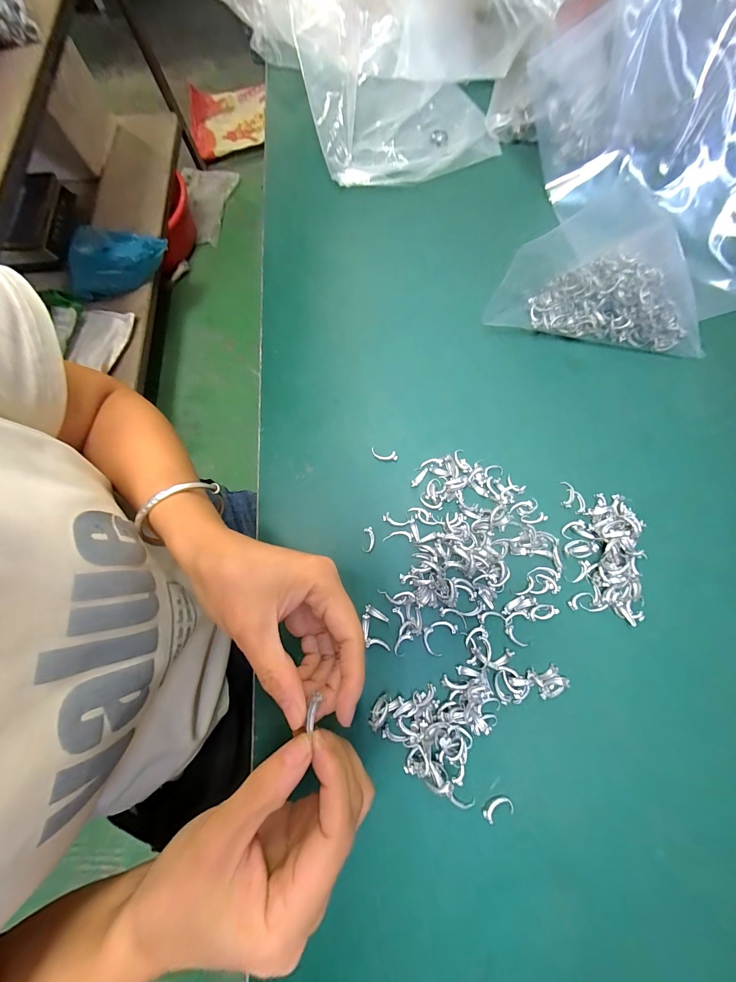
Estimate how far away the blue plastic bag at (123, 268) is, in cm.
100.6
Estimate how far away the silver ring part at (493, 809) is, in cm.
23.4
